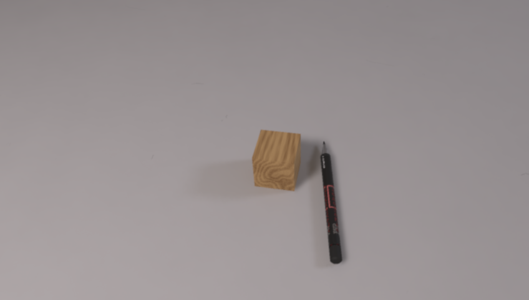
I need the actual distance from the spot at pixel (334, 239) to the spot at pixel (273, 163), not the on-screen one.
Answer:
63 mm
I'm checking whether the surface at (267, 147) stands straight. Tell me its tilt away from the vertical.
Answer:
90°
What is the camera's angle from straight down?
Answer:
45°
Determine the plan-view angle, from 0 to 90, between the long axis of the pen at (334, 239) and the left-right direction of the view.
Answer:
89°
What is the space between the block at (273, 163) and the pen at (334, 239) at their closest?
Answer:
14 mm
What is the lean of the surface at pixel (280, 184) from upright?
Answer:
0°
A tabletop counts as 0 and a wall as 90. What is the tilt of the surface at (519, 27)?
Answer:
0°
